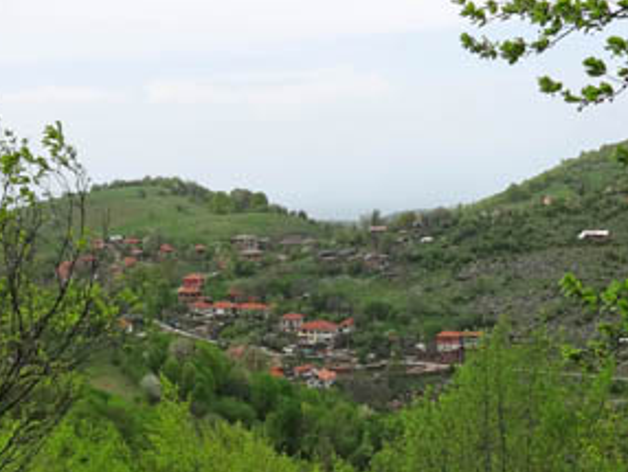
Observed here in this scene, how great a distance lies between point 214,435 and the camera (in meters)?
33.1

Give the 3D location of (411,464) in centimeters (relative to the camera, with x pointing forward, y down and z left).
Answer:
(2491, 724, -313)

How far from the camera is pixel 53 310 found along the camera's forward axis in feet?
47.0

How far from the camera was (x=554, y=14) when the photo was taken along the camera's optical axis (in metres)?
7.80

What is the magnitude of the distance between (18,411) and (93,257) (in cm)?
546

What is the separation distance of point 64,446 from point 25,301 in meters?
31.2

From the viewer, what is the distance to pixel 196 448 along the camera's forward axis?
29.5 metres

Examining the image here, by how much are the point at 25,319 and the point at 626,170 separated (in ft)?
34.1

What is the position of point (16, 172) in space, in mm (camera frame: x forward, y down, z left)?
(14036, -1006, 4785)

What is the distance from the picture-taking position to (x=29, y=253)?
1416 centimetres

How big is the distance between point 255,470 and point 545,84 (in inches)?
981

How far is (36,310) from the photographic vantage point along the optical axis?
47.2ft

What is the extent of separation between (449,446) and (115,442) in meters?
32.5

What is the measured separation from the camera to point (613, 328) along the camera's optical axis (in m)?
7.01

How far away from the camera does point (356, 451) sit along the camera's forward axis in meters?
76.0

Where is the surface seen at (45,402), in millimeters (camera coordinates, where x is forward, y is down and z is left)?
(18203, 3660, 5723)

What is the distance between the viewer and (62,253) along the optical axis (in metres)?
14.4
